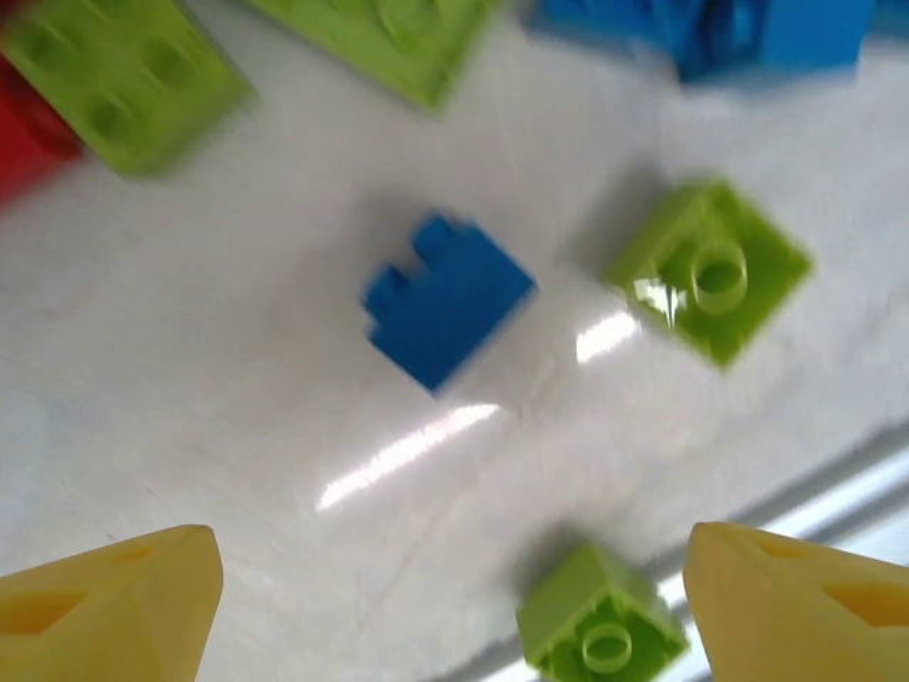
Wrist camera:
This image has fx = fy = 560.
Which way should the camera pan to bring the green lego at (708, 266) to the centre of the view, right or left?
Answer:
right
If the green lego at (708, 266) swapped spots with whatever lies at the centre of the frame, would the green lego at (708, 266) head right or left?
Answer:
left
